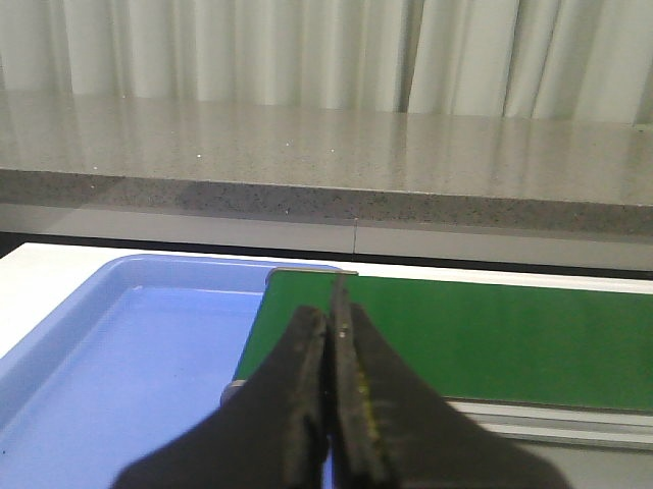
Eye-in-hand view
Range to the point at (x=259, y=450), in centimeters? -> Around 6.1 centimeters.
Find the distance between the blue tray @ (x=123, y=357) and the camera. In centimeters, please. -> Around 42.6 centimeters.
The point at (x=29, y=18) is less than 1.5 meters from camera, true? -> Yes.
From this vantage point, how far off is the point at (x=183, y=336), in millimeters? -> Around 457 millimeters.
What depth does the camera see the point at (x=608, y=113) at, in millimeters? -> Around 1173 millimeters.
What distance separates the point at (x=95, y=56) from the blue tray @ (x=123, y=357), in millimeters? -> Around 974 millimeters.
